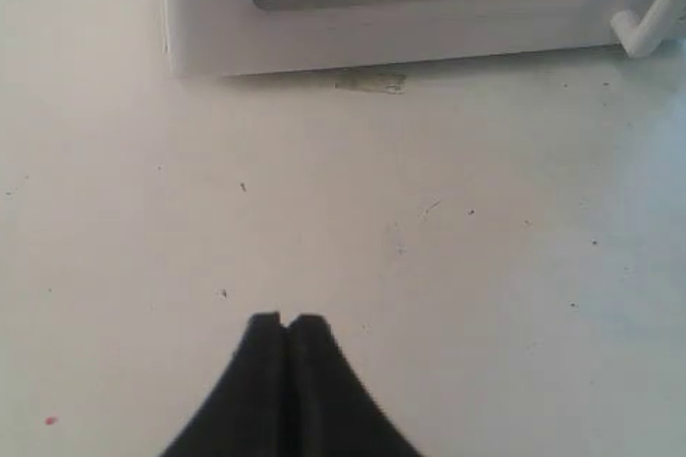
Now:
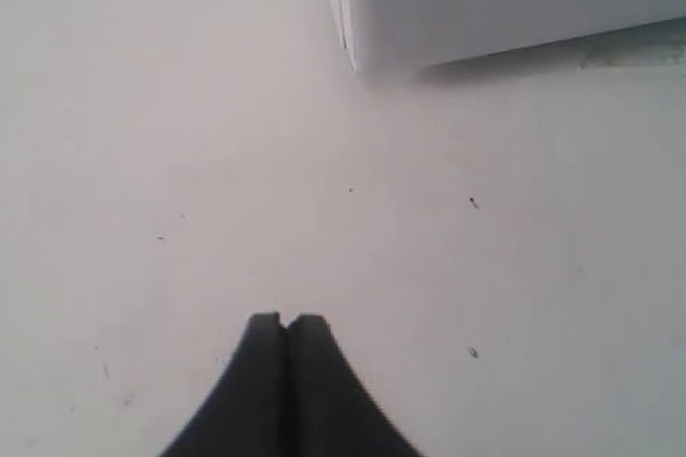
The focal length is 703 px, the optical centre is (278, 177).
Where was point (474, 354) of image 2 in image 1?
[224, 294]
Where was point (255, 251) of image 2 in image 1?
[83, 210]
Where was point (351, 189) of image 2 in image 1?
[159, 167]
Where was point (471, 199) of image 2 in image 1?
[243, 184]
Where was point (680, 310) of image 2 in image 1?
[349, 272]
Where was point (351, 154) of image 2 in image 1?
[162, 138]
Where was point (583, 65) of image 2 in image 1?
[336, 85]
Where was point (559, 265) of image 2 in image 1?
[286, 237]
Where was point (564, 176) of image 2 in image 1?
[304, 173]
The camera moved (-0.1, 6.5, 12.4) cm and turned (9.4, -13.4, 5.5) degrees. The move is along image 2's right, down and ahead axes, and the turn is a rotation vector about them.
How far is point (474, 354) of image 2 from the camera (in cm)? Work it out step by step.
Match in image 1: (224, 294)
Lens distortion: small
Corrected for the turn = (224, 294) rotated by (-9.4, 13.4, -5.5) degrees = (409, 416)
Shift in x = 409 - 474 = -65 px
Pixels from centre = 409 - 278 = 131 px
Depth = (focal length * move right - pixels from centre * move ahead) / shift = (703 * (-0.1) - 131 * 12.4) / (-65) = (-70.3 - 1624.4) / (-65) = -1694.7 / (-65) = 26.1 cm
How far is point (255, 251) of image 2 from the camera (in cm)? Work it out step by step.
Match in image 1: (83, 210)
Lens distortion: small
Corrected for the turn = (83, 210) rotated by (-9.4, 13.4, -5.5) degrees = (259, 335)
Shift in y = 335 - 251 = 84 px
Pixels from centre = 335 - 177 = 158 px
Depth = (focal length * move down - pixels from centre * move ahead) / shift = (703 * 6.5 - 158 * 12.4) / 84 = (4569.5 - 1959.2) / 84 = 2610.3 / 84 = 31.1 cm
